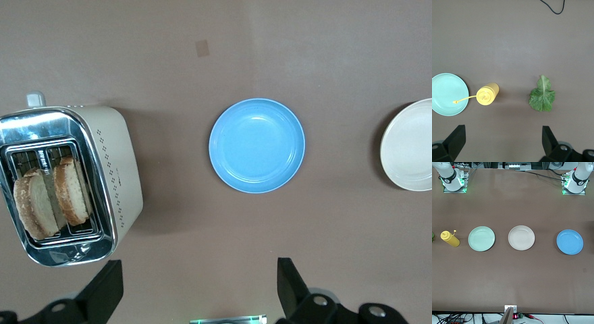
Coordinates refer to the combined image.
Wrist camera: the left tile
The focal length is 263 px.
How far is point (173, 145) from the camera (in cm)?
55.7
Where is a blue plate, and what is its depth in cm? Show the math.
Position in the image: (256, 145)
Edges: (208, 145), (305, 145)
Apparent size = 305 − 208 = 97 px
Actual size ≈ 20.0 cm
Depth = focal length × actual size ÷ apparent size = 263 × 20.0 ÷ 97 = 54.2 cm
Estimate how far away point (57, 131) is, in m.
0.367
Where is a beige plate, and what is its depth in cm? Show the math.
Position in the image: (408, 145)
Edges: (406, 107), (406, 189)
Apparent size = 189 − 107 = 82 px
Actual size ≈ 17.7 cm
Depth = focal length × actual size ÷ apparent size = 263 × 17.7 ÷ 82 = 56.8 cm
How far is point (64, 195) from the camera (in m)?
0.349
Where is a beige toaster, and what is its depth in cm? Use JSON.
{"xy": [115, 176], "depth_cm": 43.4}
